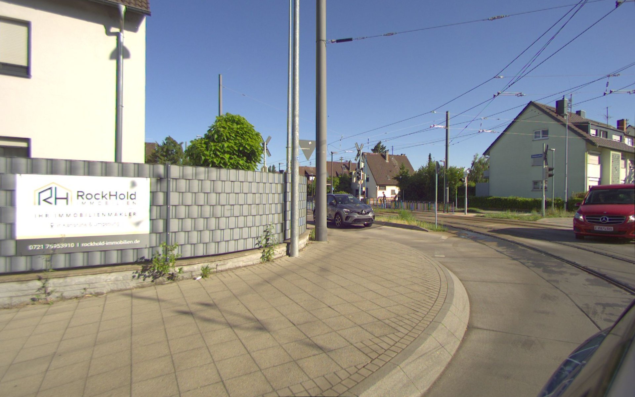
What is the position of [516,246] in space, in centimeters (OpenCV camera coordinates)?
(593, 146, 957)

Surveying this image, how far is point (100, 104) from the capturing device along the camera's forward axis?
936 cm

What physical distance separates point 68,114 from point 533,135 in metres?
42.6

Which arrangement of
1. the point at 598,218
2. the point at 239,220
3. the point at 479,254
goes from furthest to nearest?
1. the point at 598,218
2. the point at 479,254
3. the point at 239,220

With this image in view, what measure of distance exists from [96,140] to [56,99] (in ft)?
4.36

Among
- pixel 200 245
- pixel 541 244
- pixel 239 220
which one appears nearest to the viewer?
pixel 200 245

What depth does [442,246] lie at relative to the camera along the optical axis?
31.8 feet

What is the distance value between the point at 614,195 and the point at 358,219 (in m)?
10.5

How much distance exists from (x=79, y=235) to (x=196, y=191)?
5.38 feet

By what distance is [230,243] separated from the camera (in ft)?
18.7

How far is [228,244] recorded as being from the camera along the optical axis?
18.7ft

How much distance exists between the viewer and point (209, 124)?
8717 mm

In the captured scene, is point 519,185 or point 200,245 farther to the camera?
point 519,185

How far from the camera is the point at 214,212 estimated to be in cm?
549

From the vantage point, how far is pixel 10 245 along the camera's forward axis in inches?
161

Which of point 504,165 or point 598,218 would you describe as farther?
point 504,165

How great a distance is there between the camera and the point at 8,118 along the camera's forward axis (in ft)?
27.5

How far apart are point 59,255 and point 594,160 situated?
4347 centimetres

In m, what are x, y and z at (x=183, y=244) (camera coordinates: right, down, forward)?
(-2.05, 0.75, 5.17)

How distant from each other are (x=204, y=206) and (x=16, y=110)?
23.0 ft

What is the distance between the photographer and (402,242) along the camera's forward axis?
10166 millimetres

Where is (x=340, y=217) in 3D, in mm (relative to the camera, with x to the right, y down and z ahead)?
(1307, 1024, 15495)
